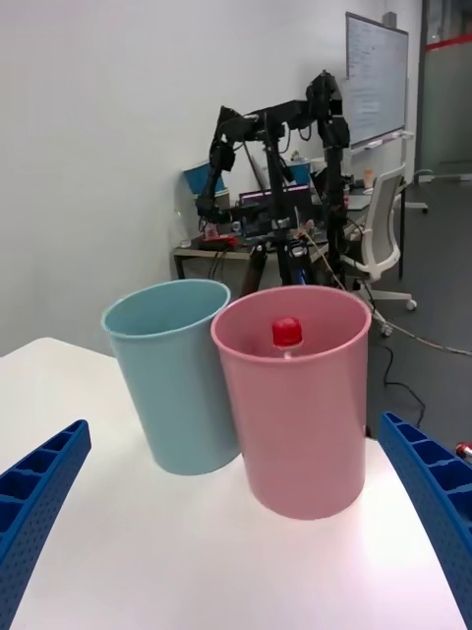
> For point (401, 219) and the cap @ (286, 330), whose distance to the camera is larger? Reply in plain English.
Point (401, 219) is further away.
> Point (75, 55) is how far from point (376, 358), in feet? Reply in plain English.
Estimated: 6.5 ft.
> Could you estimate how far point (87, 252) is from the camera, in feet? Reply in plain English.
5.4 ft from the camera.
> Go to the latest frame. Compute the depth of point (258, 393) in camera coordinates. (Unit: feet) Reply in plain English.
Roughly 1.2 ft from the viewpoint.
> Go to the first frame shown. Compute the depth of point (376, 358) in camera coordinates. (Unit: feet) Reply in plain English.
Approximately 6.9 ft.
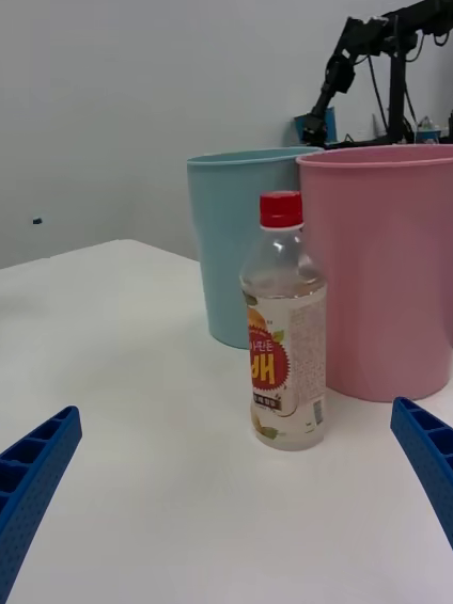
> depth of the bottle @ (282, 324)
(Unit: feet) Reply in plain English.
Depth: 1.0 ft.
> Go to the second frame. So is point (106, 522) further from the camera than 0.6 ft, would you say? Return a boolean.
True
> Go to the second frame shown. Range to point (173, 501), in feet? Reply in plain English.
Looks like 1.0 ft.
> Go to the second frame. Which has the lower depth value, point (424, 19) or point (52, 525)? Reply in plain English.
Going with point (52, 525).
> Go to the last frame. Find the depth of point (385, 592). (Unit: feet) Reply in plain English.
Its depth is about 0.8 ft.
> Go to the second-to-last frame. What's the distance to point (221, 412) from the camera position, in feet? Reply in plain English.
Estimated at 1.6 ft.
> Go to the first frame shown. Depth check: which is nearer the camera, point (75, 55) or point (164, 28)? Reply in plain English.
I'd say point (75, 55).
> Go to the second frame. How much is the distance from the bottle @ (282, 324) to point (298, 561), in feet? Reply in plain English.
I'd say 0.5 ft.
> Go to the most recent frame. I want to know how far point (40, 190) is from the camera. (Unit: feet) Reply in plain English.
I'd estimate 4.7 ft.
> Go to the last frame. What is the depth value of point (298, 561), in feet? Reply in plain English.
0.9 ft from the camera.
